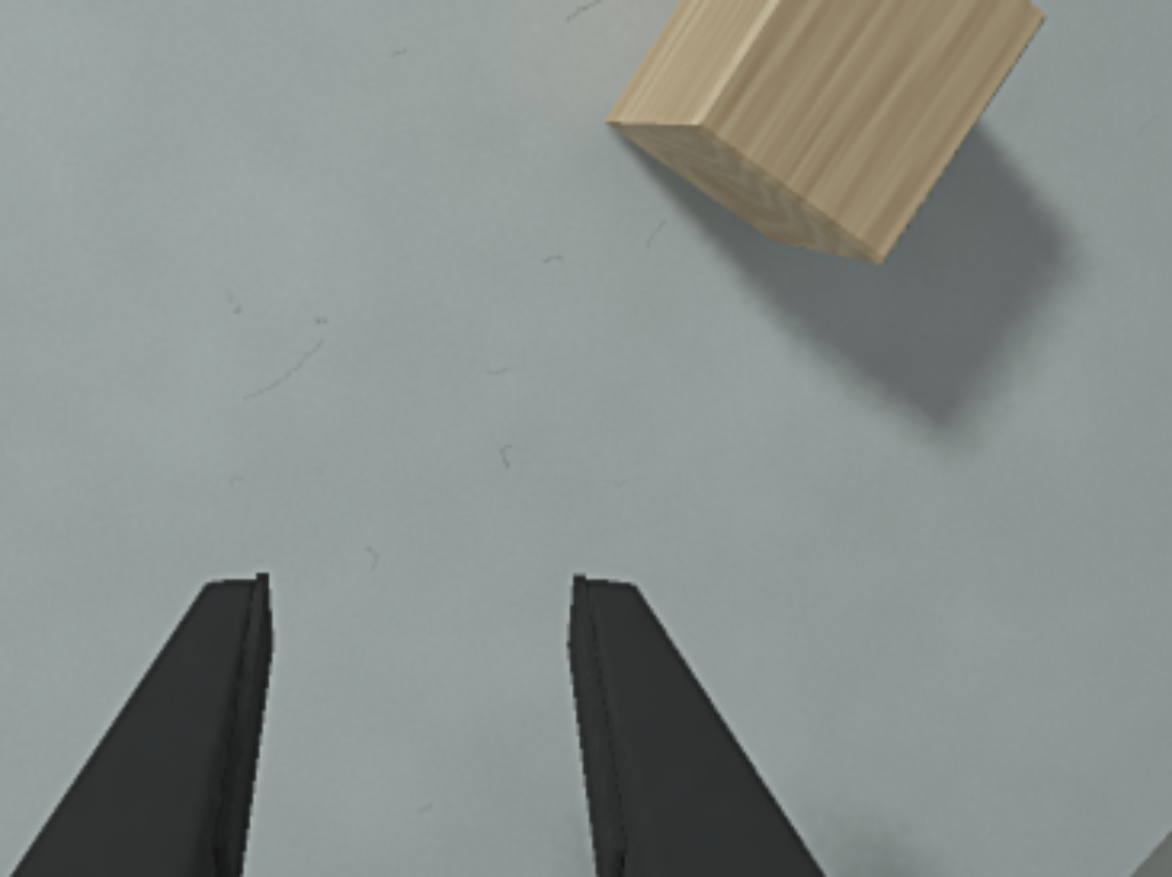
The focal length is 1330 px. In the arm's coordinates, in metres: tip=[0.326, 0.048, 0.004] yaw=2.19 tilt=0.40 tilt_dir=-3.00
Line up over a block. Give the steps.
Block: at (827, 62)
Spot straight below the gripper: (332, 440)
Gap right in the picture ≈ 0.056 m
Gap up in the picture ≈ 0.053 m
Picture right, in the arm's axes = (cos(yaw), sin(yaw)) = (cos(2.19), sin(2.19)) = (-0.580, 0.814)
Picture up, in the arm's axes = (-sin(yaw), cos(yaw)) = (-0.814, -0.580)
Move = gap right * picture right + gap up * picture up = 0.056 * (-0.580, 0.814) + 0.053 * (-0.814, -0.580) = (-0.076, 0.015) m
New position = tip + move = (0.326, 0.048) + (-0.076, 0.015) = (0.250, 0.063) m
Distance to move = sqrt((-0.076)^2 + 0.015^2) = 0.077 m
Lined up before the move (within 0.02 m)? 0.077 >= 0.02, so no
